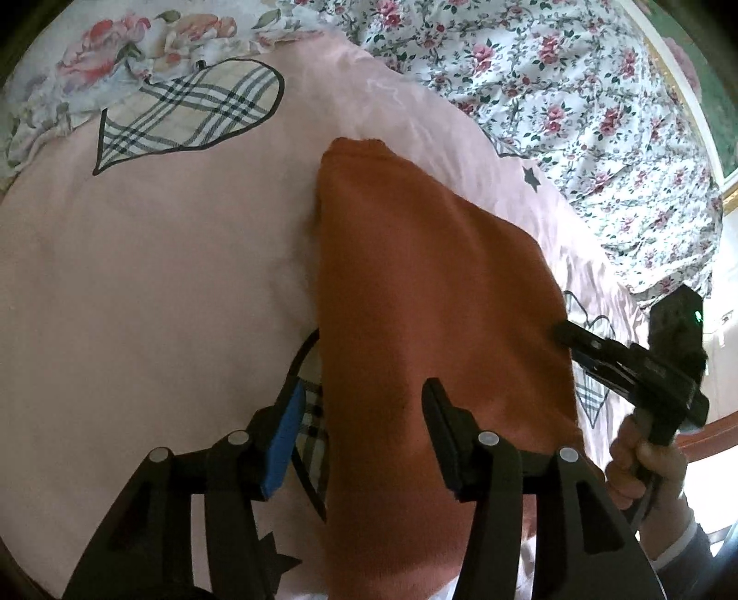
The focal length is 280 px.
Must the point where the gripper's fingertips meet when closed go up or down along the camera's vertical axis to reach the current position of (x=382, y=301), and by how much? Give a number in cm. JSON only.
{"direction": "up", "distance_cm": 4.0}

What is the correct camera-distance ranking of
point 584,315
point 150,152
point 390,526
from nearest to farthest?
point 390,526
point 150,152
point 584,315

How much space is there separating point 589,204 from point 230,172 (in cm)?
59.2

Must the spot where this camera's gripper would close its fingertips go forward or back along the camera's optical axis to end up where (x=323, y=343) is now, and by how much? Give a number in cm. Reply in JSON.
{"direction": "forward", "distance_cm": 3.8}

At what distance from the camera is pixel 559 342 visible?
223 millimetres

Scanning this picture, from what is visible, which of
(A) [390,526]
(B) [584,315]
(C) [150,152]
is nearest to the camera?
(A) [390,526]

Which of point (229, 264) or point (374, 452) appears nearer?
point (374, 452)

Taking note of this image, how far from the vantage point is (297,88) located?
0.22 m

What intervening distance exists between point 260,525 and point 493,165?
1.509 ft

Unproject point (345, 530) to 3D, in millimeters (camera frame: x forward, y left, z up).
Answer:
(123, 10, -122)

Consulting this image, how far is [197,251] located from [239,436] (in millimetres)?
140

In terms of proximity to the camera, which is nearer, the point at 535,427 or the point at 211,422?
the point at 211,422

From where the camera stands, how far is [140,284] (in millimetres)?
142

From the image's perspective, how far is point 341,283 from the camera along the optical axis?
170 millimetres

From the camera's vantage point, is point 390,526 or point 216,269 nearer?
point 390,526

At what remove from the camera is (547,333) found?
0.23m

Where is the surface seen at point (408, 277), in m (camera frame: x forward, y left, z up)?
(0.181, -0.029, 0.020)

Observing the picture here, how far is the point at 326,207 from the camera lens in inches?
7.56

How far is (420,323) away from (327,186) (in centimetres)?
12.1

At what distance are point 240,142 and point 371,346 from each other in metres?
0.20

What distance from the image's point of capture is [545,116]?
0.999 ft

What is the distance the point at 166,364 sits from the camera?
13.7 cm

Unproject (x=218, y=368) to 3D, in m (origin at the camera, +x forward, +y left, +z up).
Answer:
(0.152, 0.086, -0.035)

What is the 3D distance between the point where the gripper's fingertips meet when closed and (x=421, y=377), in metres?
0.04

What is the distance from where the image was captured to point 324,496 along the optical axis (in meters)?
0.15

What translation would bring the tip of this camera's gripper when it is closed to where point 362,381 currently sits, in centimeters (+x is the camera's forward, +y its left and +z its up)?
(2.0, 0.0, -0.4)

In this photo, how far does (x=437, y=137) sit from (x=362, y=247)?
23.1cm
